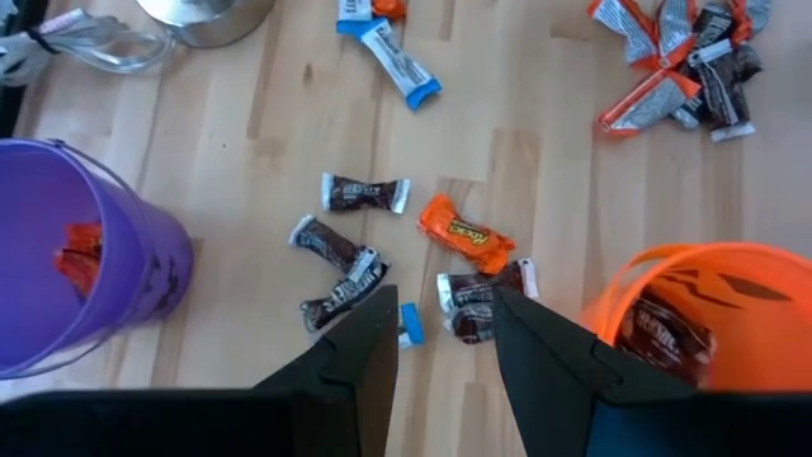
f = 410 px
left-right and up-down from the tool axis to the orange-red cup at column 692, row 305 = 8.1 inches right, then 4.1 inches down
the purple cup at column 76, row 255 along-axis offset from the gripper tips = 8.4 inches
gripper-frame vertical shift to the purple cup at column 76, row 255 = 3.1 inches down
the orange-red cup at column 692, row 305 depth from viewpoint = 12.2 inches
